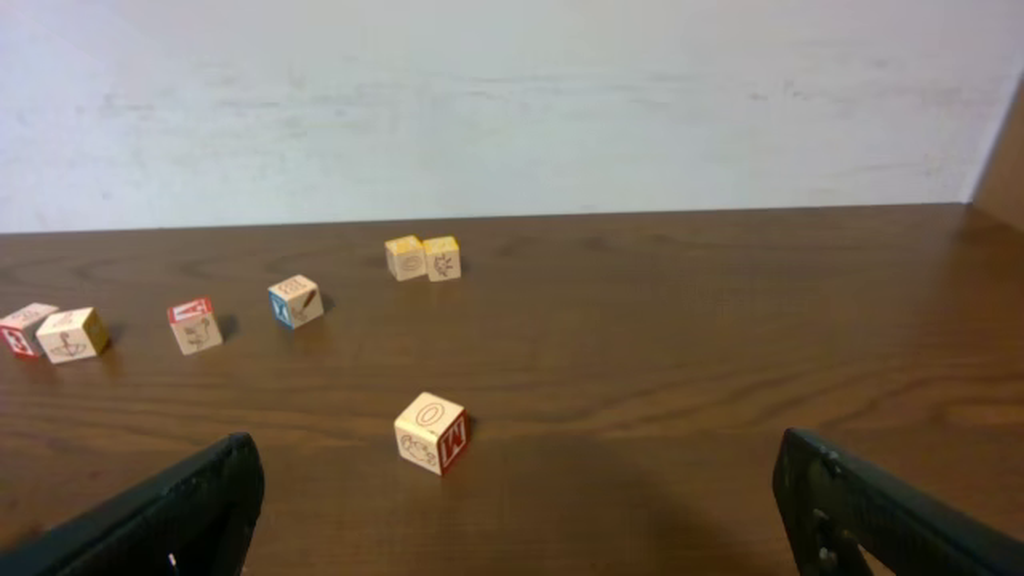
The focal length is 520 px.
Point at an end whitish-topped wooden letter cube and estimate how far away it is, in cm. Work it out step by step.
Position in the image: (72, 336)
Edges: (67, 310), (77, 359)
Span in the image = √((77 − 67)² + (359 − 310)²) = 50 px
Physical span ≈ 3.8 cm
Distance = focal length × physical span / span in the image = 520 × 3.8 / 50 = 39.5 cm
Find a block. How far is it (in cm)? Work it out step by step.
Position in the image: (432, 424)
Edges: (415, 463), (447, 400)
Span in the image = √((447 − 415)² + (463 − 400)²) = 71 px
Physical span ≈ 4.0 cm
Distance = focal length × physical span / span in the image = 520 × 4.0 / 71 = 29.3 cm
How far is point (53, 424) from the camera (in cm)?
33.9
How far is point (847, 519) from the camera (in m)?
0.071
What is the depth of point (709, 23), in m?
0.493
